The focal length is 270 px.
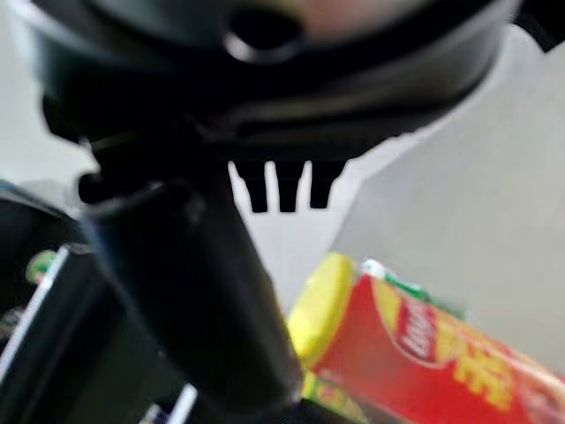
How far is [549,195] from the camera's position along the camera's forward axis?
255mm

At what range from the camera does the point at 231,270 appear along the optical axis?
70 mm

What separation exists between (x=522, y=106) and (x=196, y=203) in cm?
47.7

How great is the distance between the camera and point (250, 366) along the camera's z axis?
90 mm

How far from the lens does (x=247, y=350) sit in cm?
8.7

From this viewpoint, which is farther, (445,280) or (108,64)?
(445,280)

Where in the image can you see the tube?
(416,350)

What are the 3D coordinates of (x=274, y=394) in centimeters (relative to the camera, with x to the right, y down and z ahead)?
(-0.2, 6.3, 9.6)

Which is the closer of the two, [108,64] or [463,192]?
[108,64]

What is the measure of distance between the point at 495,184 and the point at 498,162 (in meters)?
0.037

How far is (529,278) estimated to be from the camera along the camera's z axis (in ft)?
0.778

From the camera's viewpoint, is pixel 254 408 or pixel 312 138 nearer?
pixel 312 138

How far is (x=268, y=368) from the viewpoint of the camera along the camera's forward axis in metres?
0.093

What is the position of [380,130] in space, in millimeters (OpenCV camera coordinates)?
(25, -22, 66)

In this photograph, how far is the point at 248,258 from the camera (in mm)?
74

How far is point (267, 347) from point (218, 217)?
0.052 metres

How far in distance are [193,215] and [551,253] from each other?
308 mm

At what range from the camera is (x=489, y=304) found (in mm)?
264
